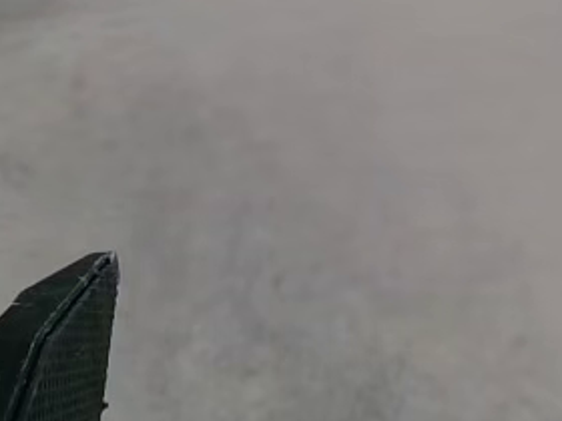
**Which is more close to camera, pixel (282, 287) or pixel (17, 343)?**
Pixel (17, 343).

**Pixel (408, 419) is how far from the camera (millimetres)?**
170 millimetres.

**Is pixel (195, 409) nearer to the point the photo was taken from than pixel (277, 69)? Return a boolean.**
True

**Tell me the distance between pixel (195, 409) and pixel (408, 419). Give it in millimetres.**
47 millimetres.

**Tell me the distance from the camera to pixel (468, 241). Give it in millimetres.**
203 millimetres.

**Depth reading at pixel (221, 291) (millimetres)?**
202 millimetres.

